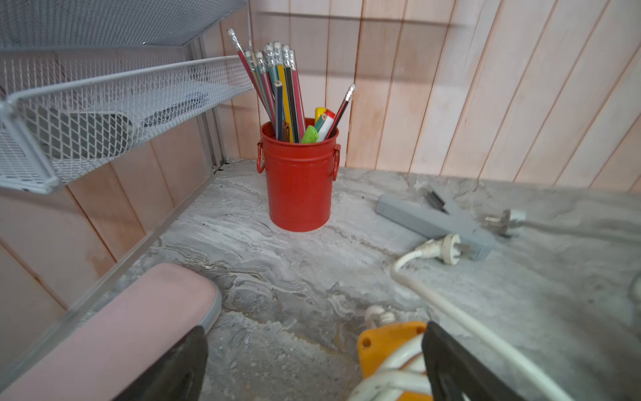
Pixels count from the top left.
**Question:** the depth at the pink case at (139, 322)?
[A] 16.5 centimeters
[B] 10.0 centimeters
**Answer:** [A] 16.5 centimeters

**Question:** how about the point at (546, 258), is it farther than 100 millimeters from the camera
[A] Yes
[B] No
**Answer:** [A] Yes

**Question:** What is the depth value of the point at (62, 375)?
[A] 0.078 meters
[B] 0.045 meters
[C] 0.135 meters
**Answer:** [C] 0.135 meters

